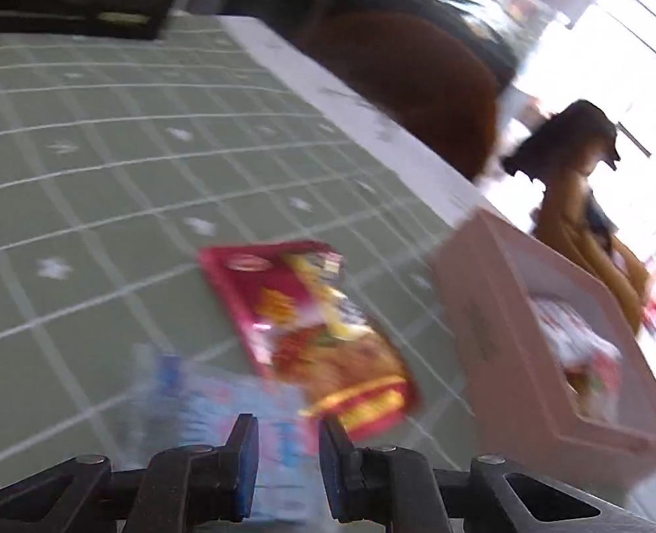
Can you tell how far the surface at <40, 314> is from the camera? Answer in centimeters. Depth: 18.6 cm.
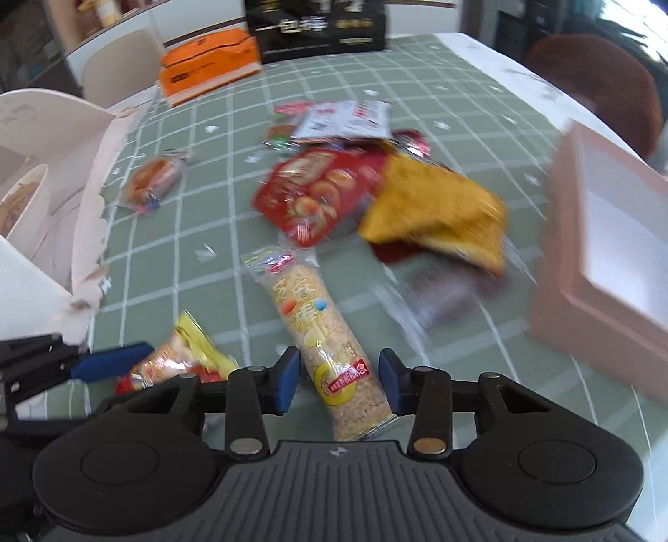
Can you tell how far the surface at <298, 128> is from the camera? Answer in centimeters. Depth: 25.9 cm.
